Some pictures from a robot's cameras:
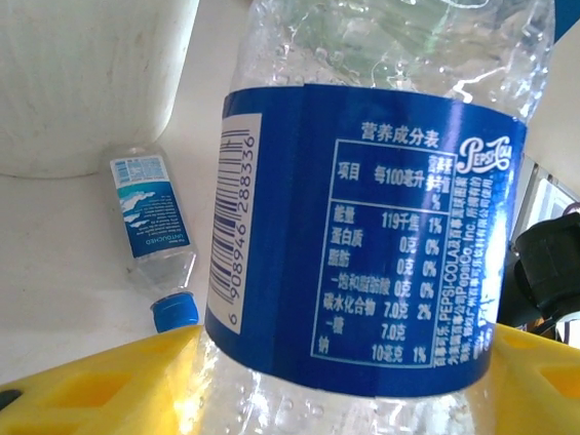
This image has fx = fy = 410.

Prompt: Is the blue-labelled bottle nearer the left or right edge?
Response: Right.

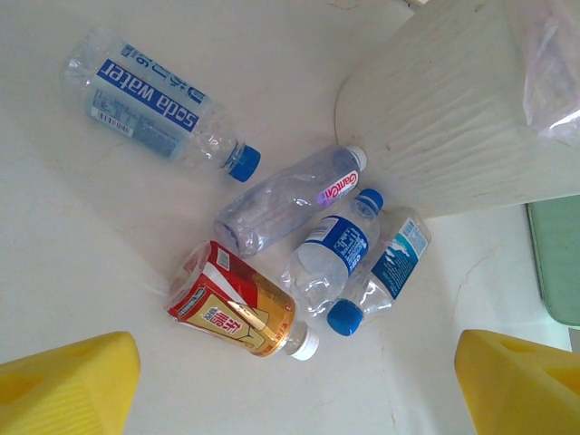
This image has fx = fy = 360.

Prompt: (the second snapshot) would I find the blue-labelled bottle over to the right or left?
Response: Left.

